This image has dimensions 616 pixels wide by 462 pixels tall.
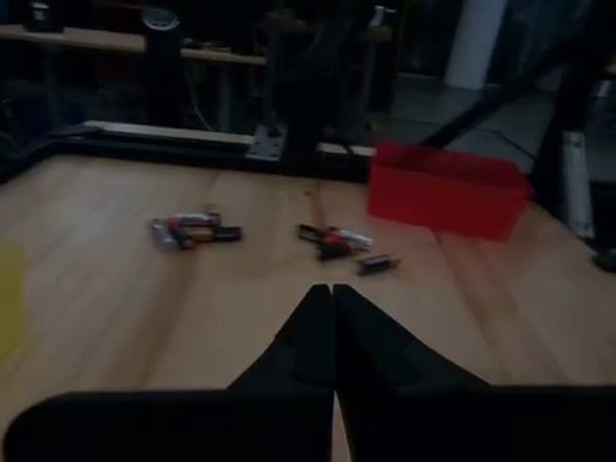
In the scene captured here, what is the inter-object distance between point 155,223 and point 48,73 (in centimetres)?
320.9

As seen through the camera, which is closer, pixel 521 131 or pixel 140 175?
pixel 140 175

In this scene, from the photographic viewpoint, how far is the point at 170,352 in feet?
0.952

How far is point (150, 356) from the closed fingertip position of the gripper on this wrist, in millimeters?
221

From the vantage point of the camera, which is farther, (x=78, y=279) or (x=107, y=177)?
(x=107, y=177)

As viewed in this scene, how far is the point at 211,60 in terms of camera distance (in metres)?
2.427

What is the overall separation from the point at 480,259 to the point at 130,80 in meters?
3.595

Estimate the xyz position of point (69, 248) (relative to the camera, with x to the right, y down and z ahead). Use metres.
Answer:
(-0.228, 0.017, 0.389)

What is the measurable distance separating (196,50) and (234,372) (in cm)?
253.7

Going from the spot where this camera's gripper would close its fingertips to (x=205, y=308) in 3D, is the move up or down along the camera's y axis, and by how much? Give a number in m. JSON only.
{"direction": "down", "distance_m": 0.043}

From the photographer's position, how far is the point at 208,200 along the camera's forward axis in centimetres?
51.2

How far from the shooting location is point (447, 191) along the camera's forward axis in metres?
0.472

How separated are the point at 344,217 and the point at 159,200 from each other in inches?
8.87

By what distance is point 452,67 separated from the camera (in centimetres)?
477.1

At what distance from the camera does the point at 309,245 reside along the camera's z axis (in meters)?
0.442

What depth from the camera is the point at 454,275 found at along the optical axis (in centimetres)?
42.1

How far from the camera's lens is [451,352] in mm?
323

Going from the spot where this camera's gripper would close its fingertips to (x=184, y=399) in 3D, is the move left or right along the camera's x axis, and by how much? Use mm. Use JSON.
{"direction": "left", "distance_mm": 18}

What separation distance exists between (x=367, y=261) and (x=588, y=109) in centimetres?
40.6

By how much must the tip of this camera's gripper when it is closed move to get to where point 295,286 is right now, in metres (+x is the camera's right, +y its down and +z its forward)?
(-0.019, 0.030, 0.266)

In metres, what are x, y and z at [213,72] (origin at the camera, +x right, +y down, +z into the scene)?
(-0.684, -1.147, 2.995)

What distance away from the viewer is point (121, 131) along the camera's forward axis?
675 mm

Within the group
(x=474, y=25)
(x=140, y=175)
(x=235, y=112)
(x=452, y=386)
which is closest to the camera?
(x=452, y=386)

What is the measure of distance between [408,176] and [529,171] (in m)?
0.269

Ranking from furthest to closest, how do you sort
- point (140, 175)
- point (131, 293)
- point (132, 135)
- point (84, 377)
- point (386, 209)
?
point (132, 135) > point (140, 175) > point (386, 209) > point (131, 293) > point (84, 377)

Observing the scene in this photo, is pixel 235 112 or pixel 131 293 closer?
pixel 131 293

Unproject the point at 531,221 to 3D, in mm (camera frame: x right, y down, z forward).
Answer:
(302, -13, 566)
